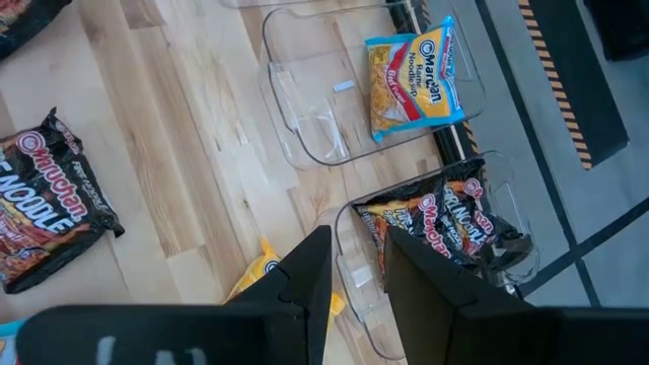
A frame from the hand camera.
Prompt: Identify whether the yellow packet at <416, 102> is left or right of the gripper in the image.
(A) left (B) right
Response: B

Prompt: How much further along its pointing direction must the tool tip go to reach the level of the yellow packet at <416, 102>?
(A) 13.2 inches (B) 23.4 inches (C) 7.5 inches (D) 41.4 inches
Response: A

